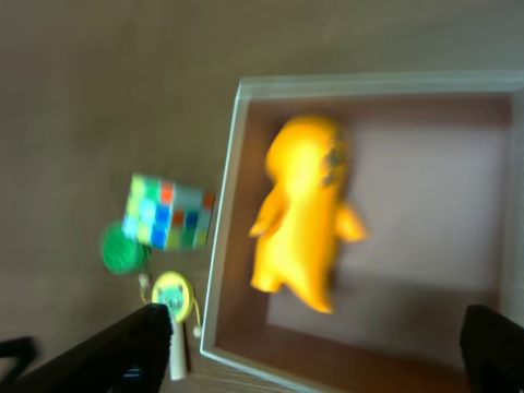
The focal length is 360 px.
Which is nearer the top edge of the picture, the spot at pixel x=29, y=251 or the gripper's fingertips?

The spot at pixel x=29, y=251

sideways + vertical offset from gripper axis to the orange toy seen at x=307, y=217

Left 3 mm, down 53 mm

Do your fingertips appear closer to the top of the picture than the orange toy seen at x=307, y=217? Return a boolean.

False

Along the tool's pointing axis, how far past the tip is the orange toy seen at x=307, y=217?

Roughly 160 mm

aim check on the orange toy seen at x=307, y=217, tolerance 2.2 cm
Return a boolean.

False

